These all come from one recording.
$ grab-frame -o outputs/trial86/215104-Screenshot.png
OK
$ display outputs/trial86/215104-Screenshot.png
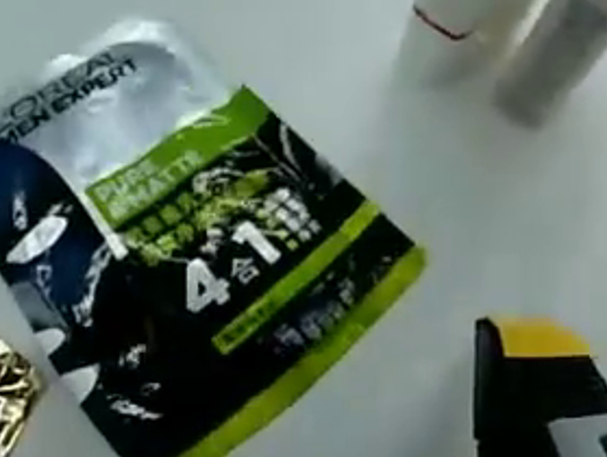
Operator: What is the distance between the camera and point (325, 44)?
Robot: 18.9 centimetres
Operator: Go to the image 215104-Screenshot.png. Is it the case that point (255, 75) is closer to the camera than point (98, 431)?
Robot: No
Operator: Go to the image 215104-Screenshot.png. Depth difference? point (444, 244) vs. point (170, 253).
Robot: 2.2 centimetres
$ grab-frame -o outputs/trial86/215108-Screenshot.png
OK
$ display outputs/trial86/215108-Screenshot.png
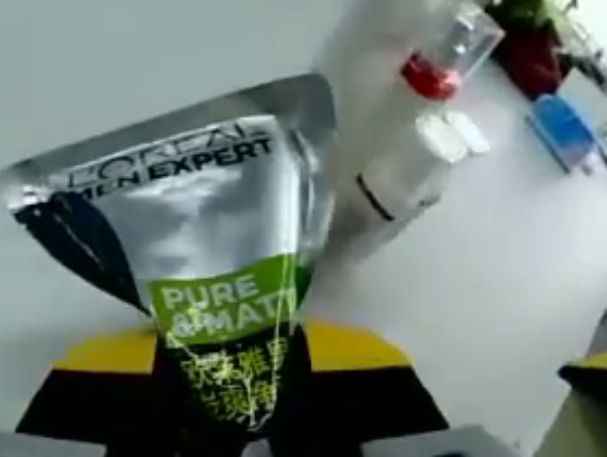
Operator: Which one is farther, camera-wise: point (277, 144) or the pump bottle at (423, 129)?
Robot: The pump bottle at (423, 129)
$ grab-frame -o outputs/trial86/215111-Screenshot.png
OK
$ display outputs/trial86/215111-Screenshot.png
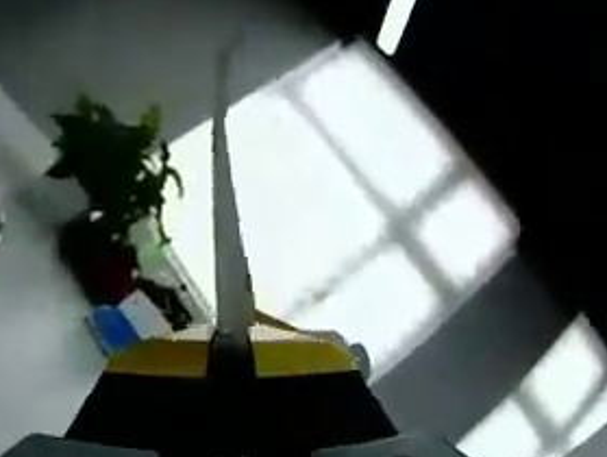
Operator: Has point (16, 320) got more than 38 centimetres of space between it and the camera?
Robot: Yes
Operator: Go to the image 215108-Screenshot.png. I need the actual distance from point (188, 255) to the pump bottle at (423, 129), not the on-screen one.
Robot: 12.3 centimetres
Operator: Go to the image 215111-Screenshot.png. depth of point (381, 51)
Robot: 280.4 centimetres
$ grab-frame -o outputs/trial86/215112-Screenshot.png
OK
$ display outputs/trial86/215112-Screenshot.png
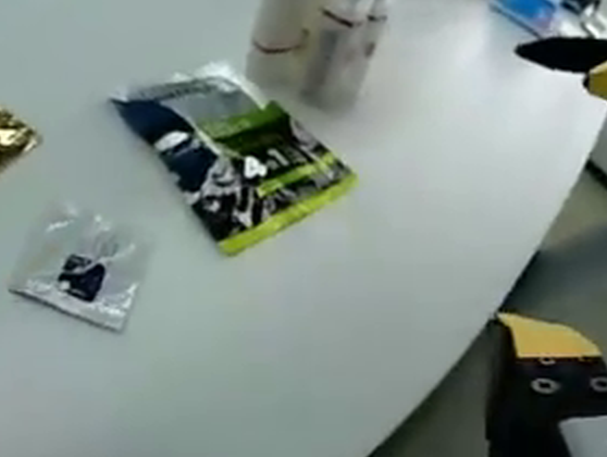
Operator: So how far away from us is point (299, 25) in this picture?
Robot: 33.6 centimetres
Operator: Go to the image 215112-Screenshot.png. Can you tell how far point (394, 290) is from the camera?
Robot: 27.5 centimetres
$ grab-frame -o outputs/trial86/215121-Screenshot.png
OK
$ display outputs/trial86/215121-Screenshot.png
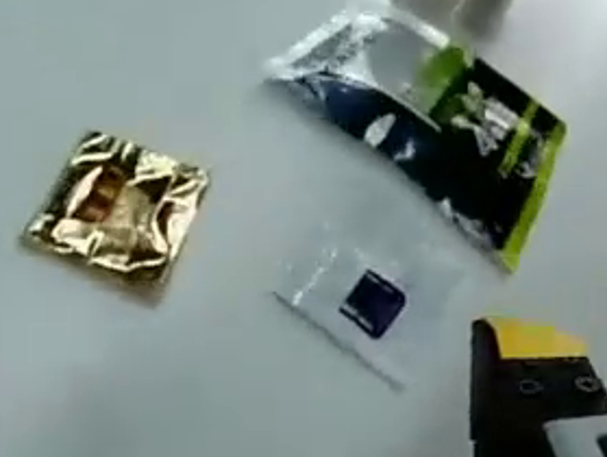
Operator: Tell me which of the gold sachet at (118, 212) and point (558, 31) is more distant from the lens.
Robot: Point (558, 31)
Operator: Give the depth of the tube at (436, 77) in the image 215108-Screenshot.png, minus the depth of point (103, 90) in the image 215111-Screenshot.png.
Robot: -218.0 centimetres
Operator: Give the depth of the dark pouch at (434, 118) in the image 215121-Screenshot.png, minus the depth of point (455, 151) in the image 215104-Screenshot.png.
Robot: 5.0 centimetres
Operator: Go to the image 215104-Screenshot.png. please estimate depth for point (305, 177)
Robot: 16.3 centimetres
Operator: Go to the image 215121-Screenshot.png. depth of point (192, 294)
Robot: 17.1 centimetres
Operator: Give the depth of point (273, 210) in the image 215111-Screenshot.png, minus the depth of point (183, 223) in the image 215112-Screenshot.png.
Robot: 220.2 centimetres
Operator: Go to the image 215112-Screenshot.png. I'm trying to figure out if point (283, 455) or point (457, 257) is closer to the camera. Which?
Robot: Point (283, 455)
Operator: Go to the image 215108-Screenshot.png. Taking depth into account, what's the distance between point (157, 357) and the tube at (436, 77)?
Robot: 18.2 centimetres
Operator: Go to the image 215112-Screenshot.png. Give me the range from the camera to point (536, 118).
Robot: 50.1 centimetres
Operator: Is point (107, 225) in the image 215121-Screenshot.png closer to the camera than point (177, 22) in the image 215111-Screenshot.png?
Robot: Yes
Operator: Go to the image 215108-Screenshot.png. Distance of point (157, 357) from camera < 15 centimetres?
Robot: Yes
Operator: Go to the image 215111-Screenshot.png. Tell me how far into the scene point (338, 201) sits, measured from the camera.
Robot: 252.9 centimetres
